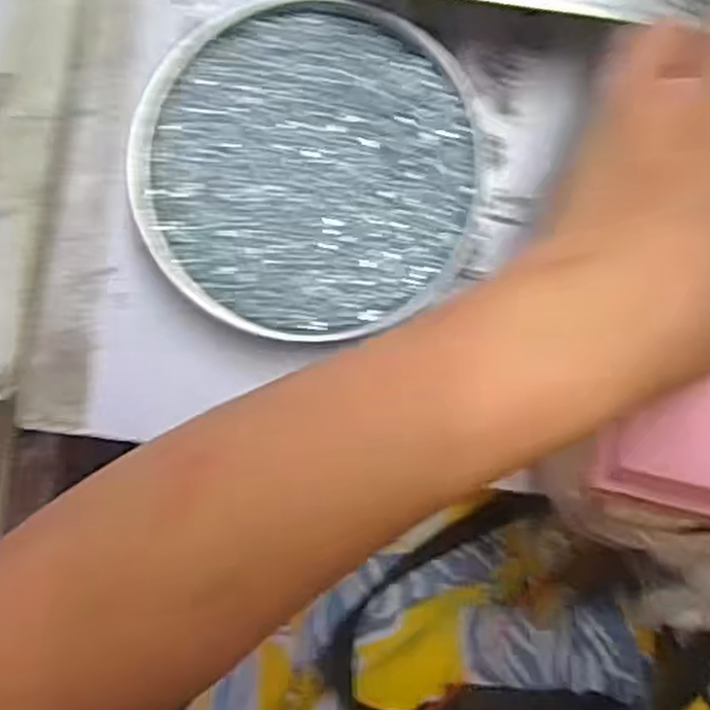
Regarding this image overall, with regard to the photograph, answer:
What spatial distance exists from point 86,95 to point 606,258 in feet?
0.734

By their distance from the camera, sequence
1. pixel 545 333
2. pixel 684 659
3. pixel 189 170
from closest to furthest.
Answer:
pixel 545 333, pixel 189 170, pixel 684 659

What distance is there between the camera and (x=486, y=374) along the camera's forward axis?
22.8cm

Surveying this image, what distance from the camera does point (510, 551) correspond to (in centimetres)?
40.3

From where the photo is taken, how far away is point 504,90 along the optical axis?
327 millimetres

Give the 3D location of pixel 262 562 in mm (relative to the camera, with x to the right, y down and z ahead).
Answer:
(-27, 58, 231)

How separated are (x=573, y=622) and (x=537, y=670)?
0.088 feet

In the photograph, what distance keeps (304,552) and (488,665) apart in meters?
0.168

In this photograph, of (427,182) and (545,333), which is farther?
(427,182)

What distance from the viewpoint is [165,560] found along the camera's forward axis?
0.749ft

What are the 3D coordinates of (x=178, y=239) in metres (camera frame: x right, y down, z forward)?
(-0.070, -0.046, 0.306)

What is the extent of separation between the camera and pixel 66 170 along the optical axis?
1.053 ft

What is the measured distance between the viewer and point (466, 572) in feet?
1.303

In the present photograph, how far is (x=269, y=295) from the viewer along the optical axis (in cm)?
31.1

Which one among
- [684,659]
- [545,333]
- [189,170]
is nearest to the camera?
[545,333]

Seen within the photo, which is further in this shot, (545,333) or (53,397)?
(53,397)

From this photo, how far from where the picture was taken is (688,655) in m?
0.363

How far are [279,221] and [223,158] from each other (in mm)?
34

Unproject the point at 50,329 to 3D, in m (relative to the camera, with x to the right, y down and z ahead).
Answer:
(-0.125, -0.011, 0.322)

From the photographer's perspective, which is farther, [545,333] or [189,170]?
[189,170]

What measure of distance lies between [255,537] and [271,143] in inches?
6.33

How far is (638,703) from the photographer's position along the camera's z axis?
35.5 centimetres

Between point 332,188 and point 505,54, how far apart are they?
96mm
